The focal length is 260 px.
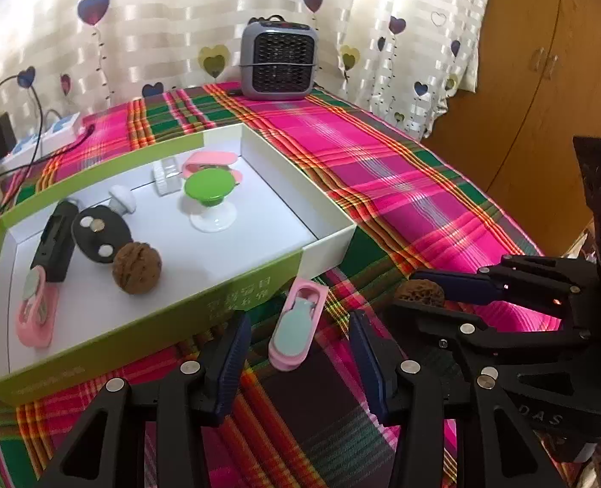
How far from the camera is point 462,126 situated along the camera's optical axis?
766 millimetres

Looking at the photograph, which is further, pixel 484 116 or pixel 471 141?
pixel 471 141

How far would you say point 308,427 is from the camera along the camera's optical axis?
100 millimetres

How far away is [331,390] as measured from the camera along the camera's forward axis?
0.114 m

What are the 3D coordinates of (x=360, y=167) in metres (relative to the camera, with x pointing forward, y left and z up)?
(0.257, -0.061, 0.079)

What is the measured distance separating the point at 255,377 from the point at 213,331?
0.107 feet

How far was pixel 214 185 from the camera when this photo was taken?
156 millimetres

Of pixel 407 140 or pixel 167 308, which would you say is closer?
pixel 167 308

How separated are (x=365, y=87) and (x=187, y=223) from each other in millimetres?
667

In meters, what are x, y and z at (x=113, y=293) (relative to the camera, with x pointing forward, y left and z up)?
(0.127, 0.112, -0.029)

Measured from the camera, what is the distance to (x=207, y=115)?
0.309m

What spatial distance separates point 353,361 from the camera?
0.412 ft

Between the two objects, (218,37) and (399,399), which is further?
(218,37)

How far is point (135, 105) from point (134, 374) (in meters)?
0.431

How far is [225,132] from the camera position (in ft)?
0.681

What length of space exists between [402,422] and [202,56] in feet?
1.974

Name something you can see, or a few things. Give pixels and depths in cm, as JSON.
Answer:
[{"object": "open box", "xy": [257, 277], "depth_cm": 11.7}, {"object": "smoother walnut", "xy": [137, 269], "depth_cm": 11.9}, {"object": "pink clip", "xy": [295, 331], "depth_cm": 11.3}, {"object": "green-topped stand", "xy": [208, 198], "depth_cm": 14.9}]

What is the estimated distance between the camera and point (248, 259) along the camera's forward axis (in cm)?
16.0
